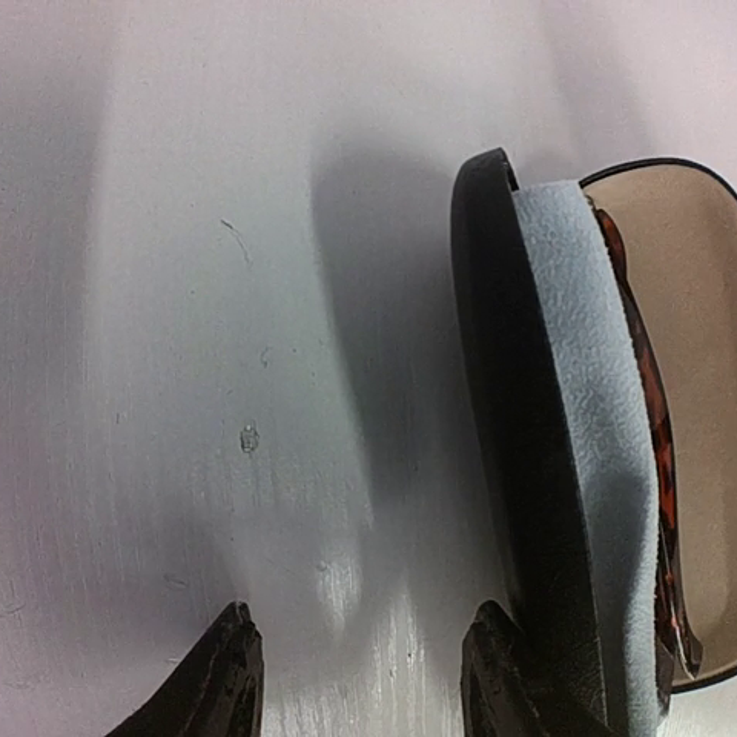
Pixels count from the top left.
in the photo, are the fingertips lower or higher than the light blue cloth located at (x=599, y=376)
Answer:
Lower
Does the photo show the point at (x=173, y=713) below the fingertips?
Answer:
Yes
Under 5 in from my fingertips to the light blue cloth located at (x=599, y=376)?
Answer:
Yes
